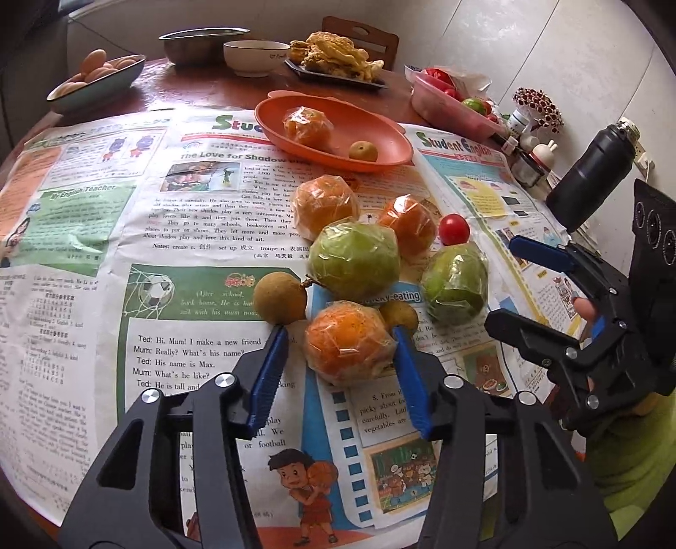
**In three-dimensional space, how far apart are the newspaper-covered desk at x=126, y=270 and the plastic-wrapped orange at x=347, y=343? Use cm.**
approx. 13.0 centimeters

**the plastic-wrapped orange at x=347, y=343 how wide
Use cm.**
approx. 3.8 centimeters

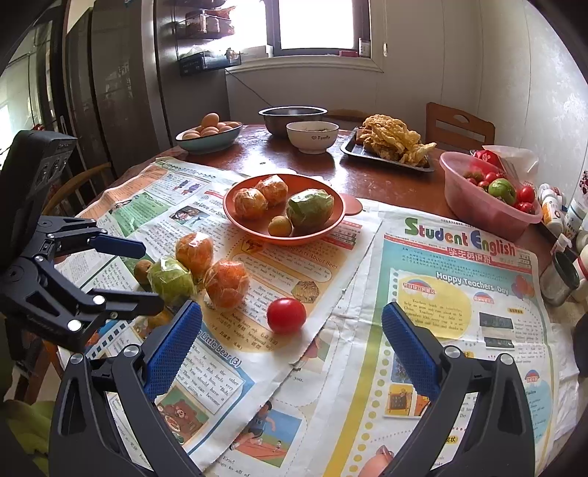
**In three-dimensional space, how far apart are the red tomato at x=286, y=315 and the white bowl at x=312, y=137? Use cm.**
approx. 36.7 centimeters

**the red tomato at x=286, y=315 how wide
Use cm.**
approx. 3.0 centimeters

